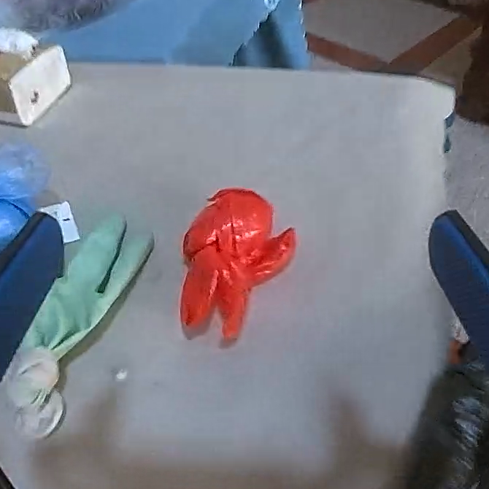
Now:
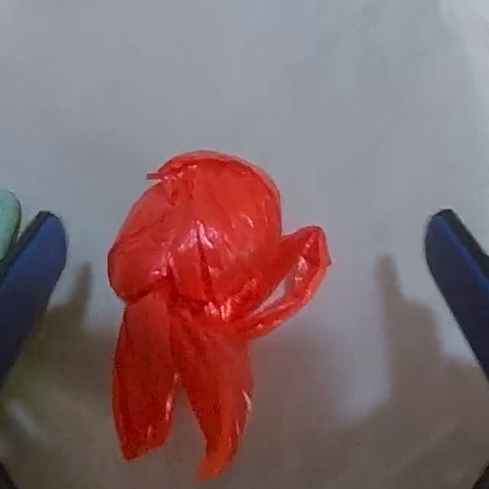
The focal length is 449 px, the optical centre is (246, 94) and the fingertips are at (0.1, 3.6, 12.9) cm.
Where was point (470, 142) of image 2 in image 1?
[392, 196]
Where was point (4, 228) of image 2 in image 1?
[119, 229]
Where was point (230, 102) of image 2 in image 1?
[251, 165]
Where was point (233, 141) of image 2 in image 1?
[251, 186]
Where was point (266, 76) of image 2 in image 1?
[274, 153]
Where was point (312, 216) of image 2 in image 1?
[291, 224]
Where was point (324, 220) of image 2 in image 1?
[297, 225]
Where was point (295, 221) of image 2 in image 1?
[282, 227]
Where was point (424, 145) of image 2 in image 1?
[364, 196]
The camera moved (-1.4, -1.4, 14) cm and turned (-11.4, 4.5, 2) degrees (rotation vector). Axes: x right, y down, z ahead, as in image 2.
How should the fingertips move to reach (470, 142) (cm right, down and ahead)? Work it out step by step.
Match in image 1: (392, 196)
Lens distortion: too large to triangulate
Depth by eye ≈ 17.1 cm
Right of the camera ≈ 9.4 cm
Down from the camera ≈ 2.0 cm
From the fingertips = (right, down, depth) - fingertips = (9.4, 2.0, 17.1) - (0.1, 3.6, 12.9) = (9.3, -1.6, 4.2) cm
Between the fingers? no
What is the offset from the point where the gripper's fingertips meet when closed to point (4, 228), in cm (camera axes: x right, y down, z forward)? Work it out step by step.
Match in image 1: (119, 229)
Lens distortion: too large to triangulate
Depth by eye ≈ 14.5 cm
Right of the camera ≈ -9.1 cm
Down from the camera ≈ 5.0 cm
From the fingertips = (right, down, depth) - fingertips = (-9.1, 5.0, 14.5) - (0.1, 3.6, 12.9) = (-9.2, 1.4, 1.6) cm
Between the fingers? no
